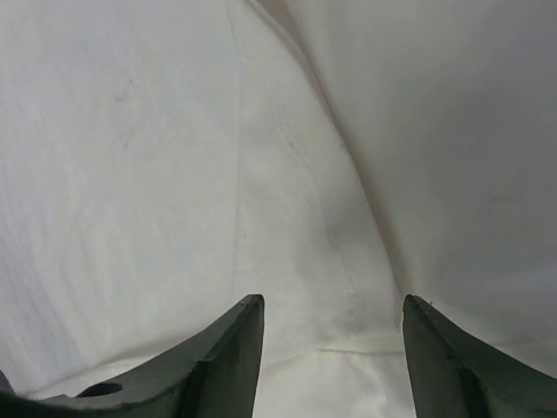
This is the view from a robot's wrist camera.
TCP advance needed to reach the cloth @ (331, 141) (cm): 5.4
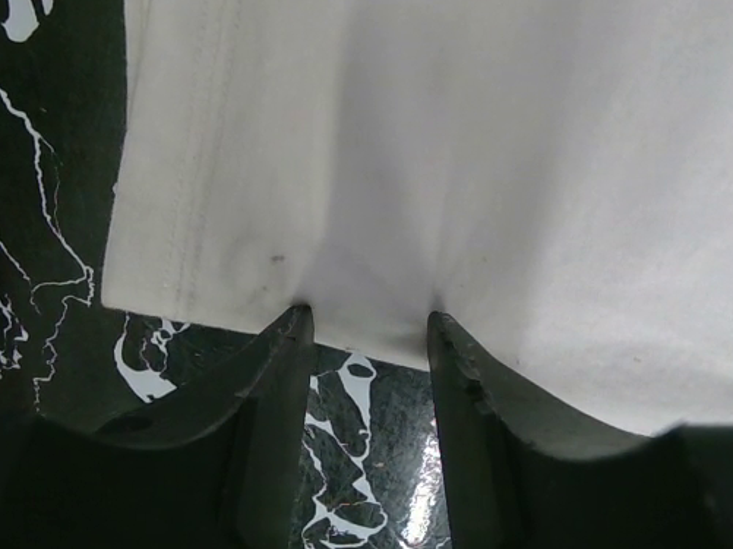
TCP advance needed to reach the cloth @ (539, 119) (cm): 2.2
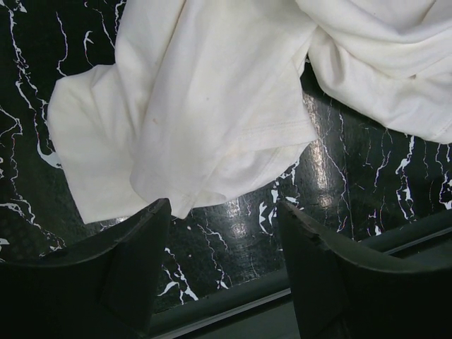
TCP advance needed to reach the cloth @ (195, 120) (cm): 9.9
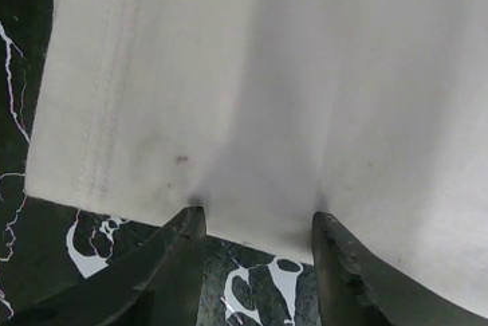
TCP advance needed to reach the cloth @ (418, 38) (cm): 2.1
